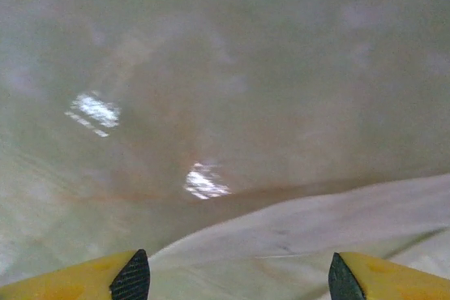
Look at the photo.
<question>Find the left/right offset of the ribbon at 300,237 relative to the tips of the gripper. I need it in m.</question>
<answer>Should be 0.021 m right.</answer>
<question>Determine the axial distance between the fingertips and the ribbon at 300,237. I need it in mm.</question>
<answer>I'd say 11 mm.</answer>
